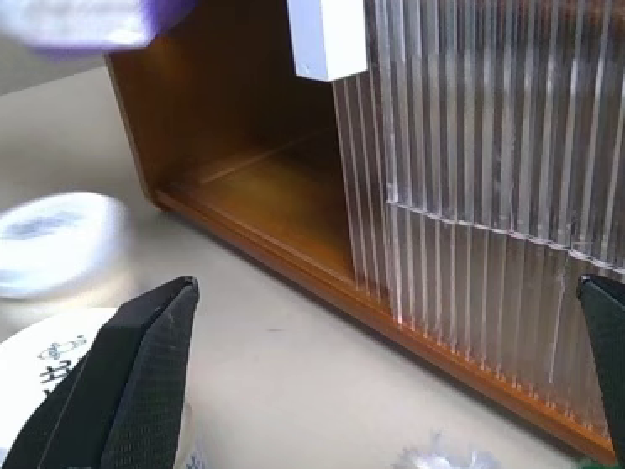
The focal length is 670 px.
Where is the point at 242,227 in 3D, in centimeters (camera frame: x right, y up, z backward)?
(-3.9, 0.4, -37.1)

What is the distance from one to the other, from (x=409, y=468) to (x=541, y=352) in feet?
0.328

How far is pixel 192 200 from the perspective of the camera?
0.409 m

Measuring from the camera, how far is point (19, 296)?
0.225 meters

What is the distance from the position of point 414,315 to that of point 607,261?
0.097m

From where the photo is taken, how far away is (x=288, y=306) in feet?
1.113

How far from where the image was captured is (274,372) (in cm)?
29.9

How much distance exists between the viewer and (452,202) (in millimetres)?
229

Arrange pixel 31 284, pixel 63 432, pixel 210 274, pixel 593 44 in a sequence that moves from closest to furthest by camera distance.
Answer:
pixel 63 432 < pixel 593 44 < pixel 31 284 < pixel 210 274

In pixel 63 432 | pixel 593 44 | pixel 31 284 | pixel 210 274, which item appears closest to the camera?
pixel 63 432

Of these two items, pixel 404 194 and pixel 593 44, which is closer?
pixel 593 44

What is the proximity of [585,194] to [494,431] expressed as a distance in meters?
0.111

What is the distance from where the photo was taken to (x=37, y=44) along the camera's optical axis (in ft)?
0.823

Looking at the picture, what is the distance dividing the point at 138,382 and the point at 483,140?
6.20 inches

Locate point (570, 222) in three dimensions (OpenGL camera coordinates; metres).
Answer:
(0.077, 0.004, -0.194)

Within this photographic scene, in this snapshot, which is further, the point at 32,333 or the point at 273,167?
the point at 273,167

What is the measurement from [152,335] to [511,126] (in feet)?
0.472

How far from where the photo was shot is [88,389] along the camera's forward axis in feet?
0.252

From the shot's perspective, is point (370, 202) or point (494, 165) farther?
point (370, 202)

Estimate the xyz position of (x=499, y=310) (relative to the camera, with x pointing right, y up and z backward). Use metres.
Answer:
(0.066, -0.027, -0.232)

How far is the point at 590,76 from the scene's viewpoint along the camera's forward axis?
17.2cm

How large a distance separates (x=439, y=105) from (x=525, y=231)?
1.95 inches

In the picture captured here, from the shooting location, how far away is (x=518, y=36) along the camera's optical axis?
184mm
